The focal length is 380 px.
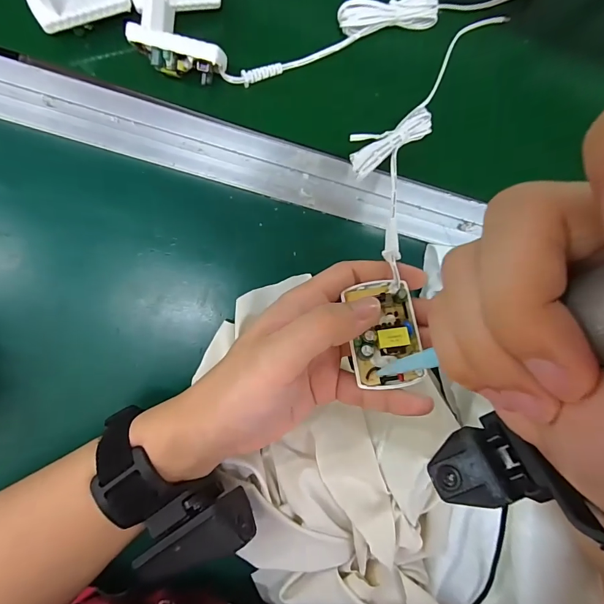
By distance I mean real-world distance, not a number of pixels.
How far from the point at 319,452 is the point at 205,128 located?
237 millimetres

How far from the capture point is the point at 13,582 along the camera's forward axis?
0.618 ft

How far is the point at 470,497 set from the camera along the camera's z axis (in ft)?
0.55

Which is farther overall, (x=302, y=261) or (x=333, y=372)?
(x=302, y=261)

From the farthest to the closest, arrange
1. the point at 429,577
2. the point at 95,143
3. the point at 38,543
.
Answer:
the point at 429,577 > the point at 95,143 > the point at 38,543

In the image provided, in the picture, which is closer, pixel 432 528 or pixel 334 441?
pixel 334 441

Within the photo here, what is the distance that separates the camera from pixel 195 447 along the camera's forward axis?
191 millimetres

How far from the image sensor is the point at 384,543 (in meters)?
0.22

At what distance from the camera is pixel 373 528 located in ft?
0.73

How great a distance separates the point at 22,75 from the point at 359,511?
14.00 inches

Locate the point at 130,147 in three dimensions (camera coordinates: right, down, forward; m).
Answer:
(-0.120, -0.108, 0.256)

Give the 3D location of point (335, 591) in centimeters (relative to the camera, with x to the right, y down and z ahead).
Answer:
(2.0, 18.0, 23.8)

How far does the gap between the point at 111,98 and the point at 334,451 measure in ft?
0.93

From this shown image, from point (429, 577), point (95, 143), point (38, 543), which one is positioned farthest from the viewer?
point (429, 577)

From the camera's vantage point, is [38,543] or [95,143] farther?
[95,143]

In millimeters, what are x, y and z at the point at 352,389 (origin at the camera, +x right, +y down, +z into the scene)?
(28, 50, 217)

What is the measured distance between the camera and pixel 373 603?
24.9 cm

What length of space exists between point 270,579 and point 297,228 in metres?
0.25

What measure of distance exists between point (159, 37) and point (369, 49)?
18.2 centimetres

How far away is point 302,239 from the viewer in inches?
10.88

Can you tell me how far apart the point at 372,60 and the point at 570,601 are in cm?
44.1

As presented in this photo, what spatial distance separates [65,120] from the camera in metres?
0.25

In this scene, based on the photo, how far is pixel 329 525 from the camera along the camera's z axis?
22.7 centimetres
